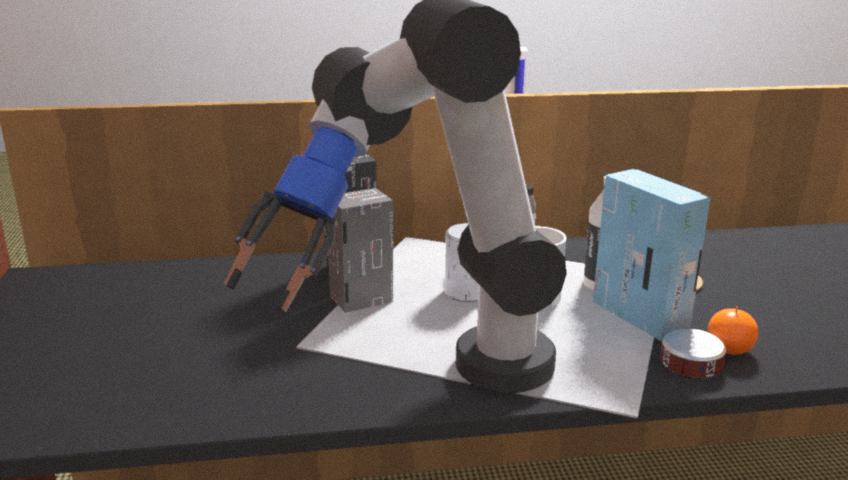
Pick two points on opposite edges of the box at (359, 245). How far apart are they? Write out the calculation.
Physical size: about 18.5 cm
Endpoints: (359, 191), (361, 308)
Apparent size = sqrt((361 - 359)^2 + (308 - 191)^2) = 117 px
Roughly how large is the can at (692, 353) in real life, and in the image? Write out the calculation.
Physical size: about 8.2 cm
Endpoints: (661, 347), (723, 360)
Apparent size = sqrt((723 - 661)^2 + (360 - 347)^2) = 63 px
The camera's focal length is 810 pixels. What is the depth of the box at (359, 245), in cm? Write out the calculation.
Distance from the camera = focal length * physical size / apparent size = 810 * 18.5 / 117 = 128.1 cm
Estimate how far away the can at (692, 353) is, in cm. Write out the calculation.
Distance from the camera = focal length * physical size / apparent size = 810 * 8.2 / 63 = 105.4 cm
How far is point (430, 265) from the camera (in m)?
1.430
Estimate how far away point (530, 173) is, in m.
1.661
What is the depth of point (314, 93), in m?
1.069
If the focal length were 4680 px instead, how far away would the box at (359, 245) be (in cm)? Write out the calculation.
Distance from the camera = focal length * physical size / apparent size = 4680 * 18.5 / 117 = 740.0 cm
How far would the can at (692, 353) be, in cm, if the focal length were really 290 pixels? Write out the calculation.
Distance from the camera = focal length * physical size / apparent size = 290 * 8.2 / 63 = 37.7 cm
